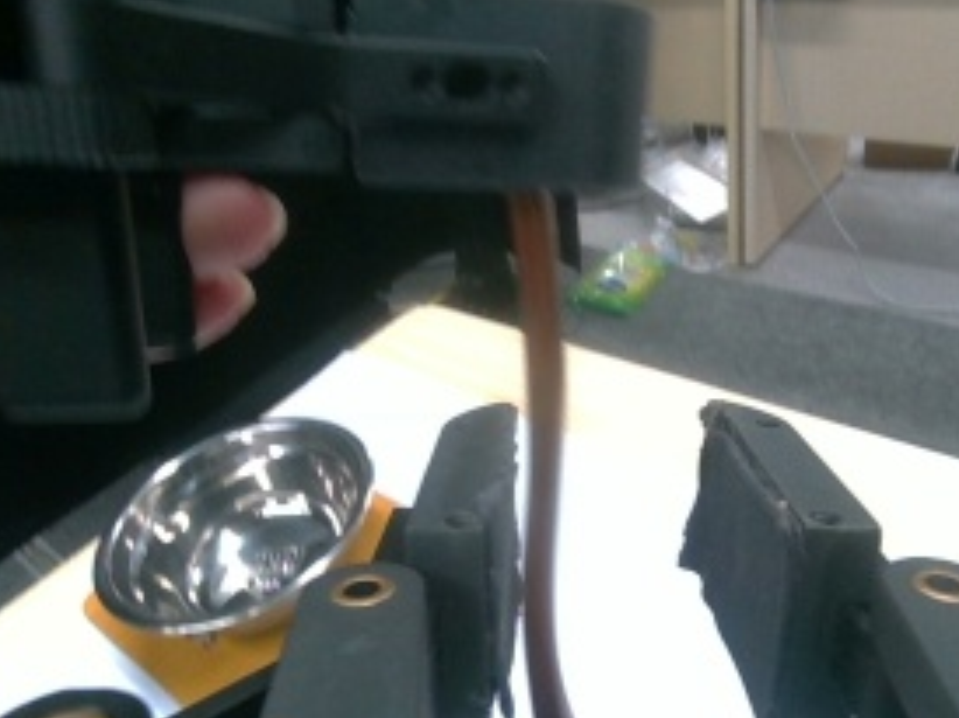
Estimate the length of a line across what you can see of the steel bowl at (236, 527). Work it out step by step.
Physical size ≈ 13.3 cm
Edges: (147, 629), (323, 420)
Size in the image = sqrt((323 - 147)^2 + (629 - 420)^2) = 273 px
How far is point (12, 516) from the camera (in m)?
1.208
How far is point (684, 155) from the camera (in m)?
2.178
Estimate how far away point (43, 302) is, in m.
0.101
